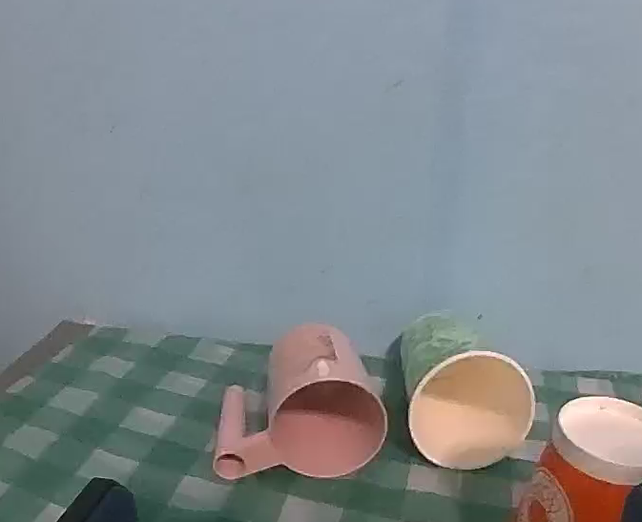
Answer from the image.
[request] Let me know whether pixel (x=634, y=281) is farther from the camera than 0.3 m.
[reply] Yes
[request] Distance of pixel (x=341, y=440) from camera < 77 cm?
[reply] Yes
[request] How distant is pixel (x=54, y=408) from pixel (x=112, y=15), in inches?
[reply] 13.4 in
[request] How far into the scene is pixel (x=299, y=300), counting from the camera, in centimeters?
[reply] 53.5 cm
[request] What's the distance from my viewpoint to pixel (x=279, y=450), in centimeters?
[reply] 35.8 cm
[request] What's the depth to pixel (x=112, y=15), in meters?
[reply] 0.477 m
